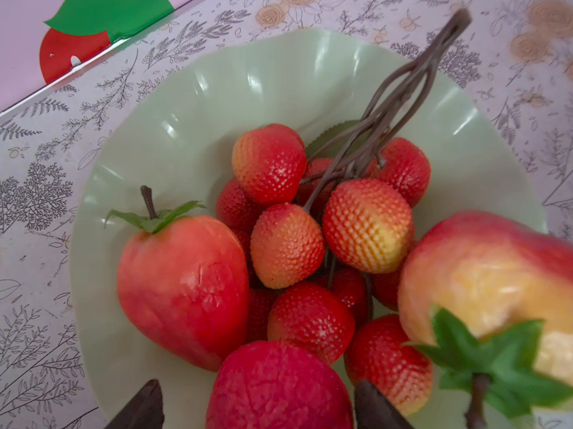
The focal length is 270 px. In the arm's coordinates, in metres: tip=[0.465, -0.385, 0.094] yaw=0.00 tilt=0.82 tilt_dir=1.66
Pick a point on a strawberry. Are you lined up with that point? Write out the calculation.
Strawberry: at (381, 361)
Spot straight below the gripper: (260, 393)
Gap right in the image ≈ 0.048 m
Gap up in the image ≈ 0.009 m
Image right, in the arm's axes = (cos(yaw), sin(yaw)) = (cos(0.00), sin(0.00)) = (1.000, 0.000)
Image up, in the arm's axes = (-sin(yaw), cos(yaw)) = (0.000, 1.000)
Move = gap right · image right + gap up · image up = 0.048 · (1.000, 0.000) + 0.009 · (0.000, 1.000) = (0.048, 0.009) m
Target = tip + move = (0.465, -0.385) + (0.048, 0.009) = (0.513, -0.376) m
Distance to move = √(0.048² + 0.009²) = 0.049 m
Lined up (within 0.02 m)? 0.049 ≥ 0.02, so no
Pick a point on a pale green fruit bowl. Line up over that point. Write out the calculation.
Pale green fruit bowl: at (302, 79)
Spot straight below the gripper: (260, 393)
Gap right in the image ≈ 0.025 m
Gap up in the image ≈ 0.165 m
Image right, in the arm's axes = (cos(yaw), sin(yaw)) = (cos(0.00), sin(0.00)) = (1.000, 0.000)
Image up, in the arm's axes = (-sin(yaw), cos(yaw)) = (0.000, 1.000)
Move = gap right · image right + gap up · image up = 0.025 · (1.000, 0.000) + 0.165 · (0.000, 1.000) = (0.025, 0.165) m
Target = tip + move = (0.465, -0.385) + (0.025, 0.165) = (0.490, -0.220) m
Distance to move = √(0.025² + 0.165²) = 0.167 m
Lined up before moving (within 0.02 m)? 0.167 ≥ 0.02, so no
